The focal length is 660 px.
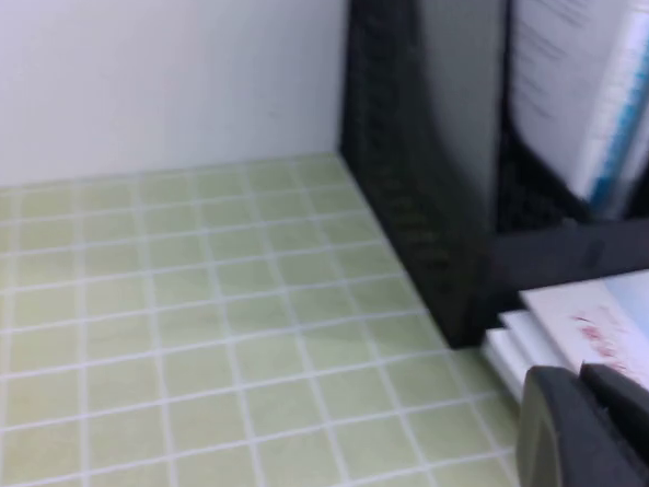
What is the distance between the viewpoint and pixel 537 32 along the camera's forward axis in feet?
1.550

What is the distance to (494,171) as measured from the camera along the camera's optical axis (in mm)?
408

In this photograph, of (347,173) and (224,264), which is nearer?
(224,264)

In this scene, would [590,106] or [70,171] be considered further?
[70,171]

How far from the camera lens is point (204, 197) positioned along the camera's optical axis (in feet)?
1.958

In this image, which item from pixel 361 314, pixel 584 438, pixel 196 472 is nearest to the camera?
pixel 584 438

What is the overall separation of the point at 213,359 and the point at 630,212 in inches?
12.60

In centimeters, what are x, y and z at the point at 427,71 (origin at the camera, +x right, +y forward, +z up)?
(7.2, 46.9, 12.1)

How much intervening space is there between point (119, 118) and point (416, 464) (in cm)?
38.2

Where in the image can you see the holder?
[406,173]

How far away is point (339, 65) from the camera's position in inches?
24.34

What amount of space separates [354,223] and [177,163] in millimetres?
181

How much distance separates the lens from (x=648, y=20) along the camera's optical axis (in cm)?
39.1

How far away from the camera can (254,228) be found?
569mm

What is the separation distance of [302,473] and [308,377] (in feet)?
0.233

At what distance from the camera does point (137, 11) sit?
531mm

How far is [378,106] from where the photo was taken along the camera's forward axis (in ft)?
1.830

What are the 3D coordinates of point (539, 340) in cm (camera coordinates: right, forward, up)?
(13.5, 42.3, -6.2)
